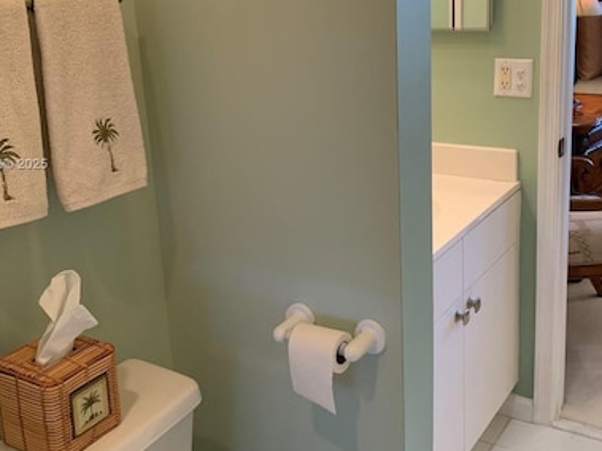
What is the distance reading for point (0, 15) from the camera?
114 centimetres

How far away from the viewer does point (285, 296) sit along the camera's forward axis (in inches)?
57.7

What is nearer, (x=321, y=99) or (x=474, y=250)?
(x=321, y=99)

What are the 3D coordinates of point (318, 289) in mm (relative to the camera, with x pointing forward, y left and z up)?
(1412, -34, -119)

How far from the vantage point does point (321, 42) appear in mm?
1263

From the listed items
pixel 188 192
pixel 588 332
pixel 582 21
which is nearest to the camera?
pixel 188 192

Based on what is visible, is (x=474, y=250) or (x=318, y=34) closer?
(x=318, y=34)

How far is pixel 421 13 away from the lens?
125 cm

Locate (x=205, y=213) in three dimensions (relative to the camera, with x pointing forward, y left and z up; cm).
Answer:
(152, 19, 3)

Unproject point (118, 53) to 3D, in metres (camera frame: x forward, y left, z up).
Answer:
(1.32, 0.32, 0.30)

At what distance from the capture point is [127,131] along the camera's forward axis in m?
1.37

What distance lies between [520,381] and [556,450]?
23 cm

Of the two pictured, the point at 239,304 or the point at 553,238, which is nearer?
the point at 239,304

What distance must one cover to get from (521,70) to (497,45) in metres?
0.10

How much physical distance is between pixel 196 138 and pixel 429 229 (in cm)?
49

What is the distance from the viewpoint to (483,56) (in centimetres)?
212

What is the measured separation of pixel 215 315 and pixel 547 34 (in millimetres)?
1178

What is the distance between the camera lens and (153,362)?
167 cm

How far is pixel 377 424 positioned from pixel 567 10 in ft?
4.06

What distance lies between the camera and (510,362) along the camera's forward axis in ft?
7.45

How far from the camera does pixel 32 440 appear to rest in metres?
1.27

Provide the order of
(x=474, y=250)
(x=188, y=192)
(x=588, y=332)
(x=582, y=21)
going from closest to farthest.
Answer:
(x=188, y=192) < (x=474, y=250) < (x=588, y=332) < (x=582, y=21)

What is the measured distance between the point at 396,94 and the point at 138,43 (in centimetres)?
56
